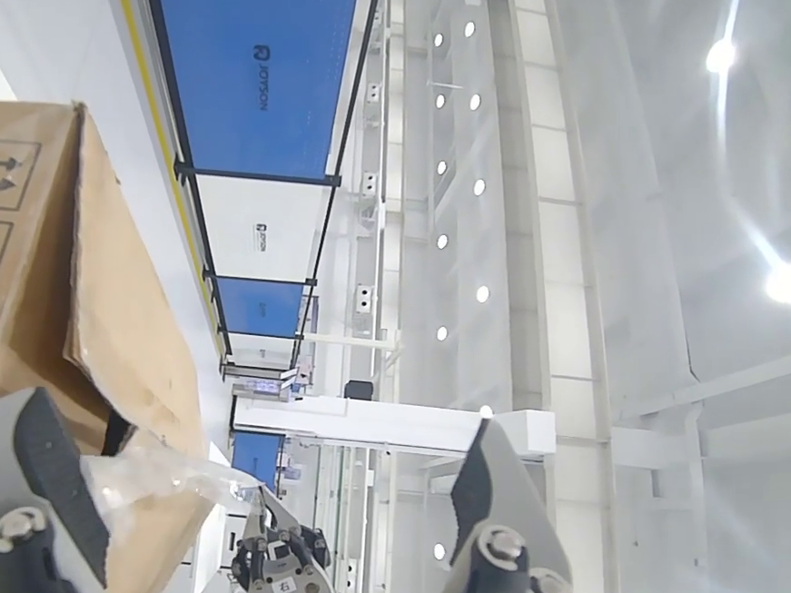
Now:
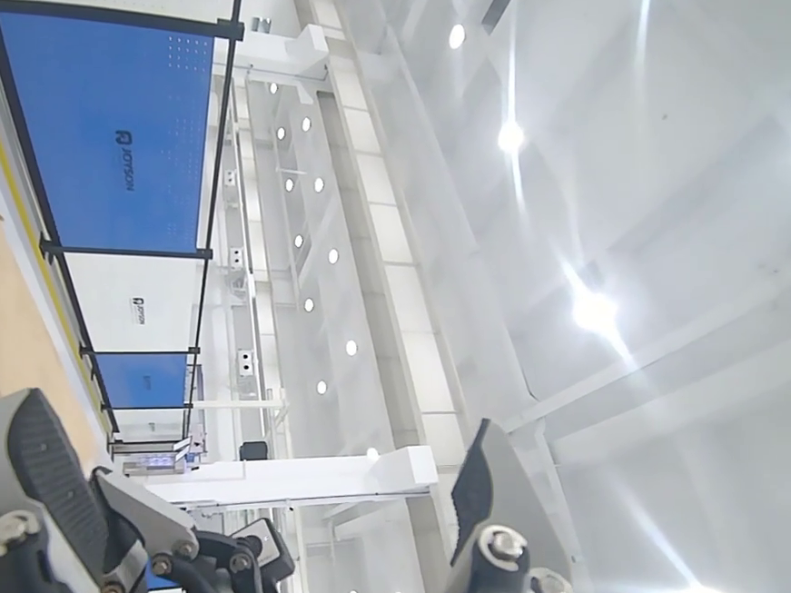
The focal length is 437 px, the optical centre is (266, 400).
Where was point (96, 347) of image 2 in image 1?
[218, 270]
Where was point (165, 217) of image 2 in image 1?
[296, 140]
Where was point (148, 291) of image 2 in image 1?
[272, 217]
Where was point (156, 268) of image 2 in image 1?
[282, 194]
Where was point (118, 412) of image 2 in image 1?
[233, 336]
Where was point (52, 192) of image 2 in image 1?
[188, 112]
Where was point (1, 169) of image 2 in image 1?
[142, 88]
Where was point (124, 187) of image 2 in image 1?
[258, 106]
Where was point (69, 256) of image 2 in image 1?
[200, 178]
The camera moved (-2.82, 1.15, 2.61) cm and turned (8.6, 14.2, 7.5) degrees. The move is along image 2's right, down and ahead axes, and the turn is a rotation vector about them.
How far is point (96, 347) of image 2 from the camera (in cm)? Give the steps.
In image 1: (218, 270)
Lens distortion: small
With the camera's turn undone = (218, 270) rotated by (-8.6, -14.2, -7.5) degrees = (93, 348)
Shift in x = 93 − 96 = -3 px, too small to triangulate
Estimated depth ≈ 409.3 cm
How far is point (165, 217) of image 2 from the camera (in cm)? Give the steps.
In image 1: (296, 140)
Lens distortion: small
With the camera's turn undone = (296, 140) rotated by (-8.6, -14.2, -7.5) degrees = (160, 223)
Shift in y = 223 − 217 = 6 px, too small to triangulate
Estimated depth ≈ 278.1 cm
